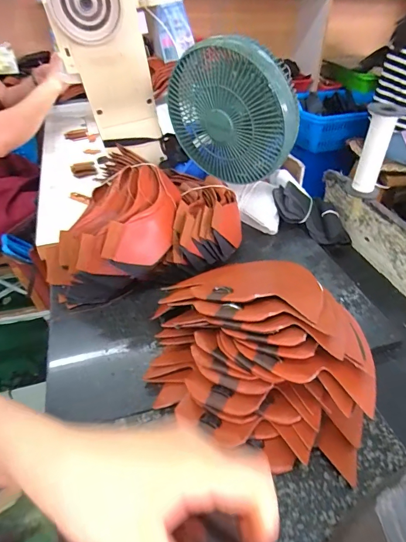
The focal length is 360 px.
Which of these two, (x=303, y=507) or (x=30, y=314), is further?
(x=30, y=314)

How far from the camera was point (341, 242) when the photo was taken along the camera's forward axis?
68.5cm

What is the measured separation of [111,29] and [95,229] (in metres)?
0.377

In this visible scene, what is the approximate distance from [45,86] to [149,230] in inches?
26.12

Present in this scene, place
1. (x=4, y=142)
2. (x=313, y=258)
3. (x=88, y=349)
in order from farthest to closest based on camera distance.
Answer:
(x=4, y=142) → (x=313, y=258) → (x=88, y=349)

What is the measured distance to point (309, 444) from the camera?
35.0cm

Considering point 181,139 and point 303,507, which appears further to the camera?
point 181,139

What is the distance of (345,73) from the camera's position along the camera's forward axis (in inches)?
90.17

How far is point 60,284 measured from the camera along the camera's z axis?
53.6 centimetres

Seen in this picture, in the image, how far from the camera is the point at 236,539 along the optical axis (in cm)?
17.7

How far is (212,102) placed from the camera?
23.49 inches

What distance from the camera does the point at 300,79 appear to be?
6.701ft

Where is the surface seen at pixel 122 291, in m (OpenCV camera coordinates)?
(-0.119, 0.031, 0.545)

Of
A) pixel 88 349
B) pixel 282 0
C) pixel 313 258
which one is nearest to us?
pixel 88 349

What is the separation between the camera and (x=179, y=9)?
63.93 inches

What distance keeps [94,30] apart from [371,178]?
1.795 ft

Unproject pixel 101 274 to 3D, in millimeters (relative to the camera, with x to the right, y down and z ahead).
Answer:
(-138, 6, 503)

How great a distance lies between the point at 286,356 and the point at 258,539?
178mm

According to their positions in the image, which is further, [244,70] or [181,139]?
[181,139]

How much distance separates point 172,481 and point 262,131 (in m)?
0.548

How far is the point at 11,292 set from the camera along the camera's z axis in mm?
1500

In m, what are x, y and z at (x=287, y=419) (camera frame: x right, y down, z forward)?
(0.087, 0.152, 0.365)

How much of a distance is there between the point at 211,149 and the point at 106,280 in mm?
312
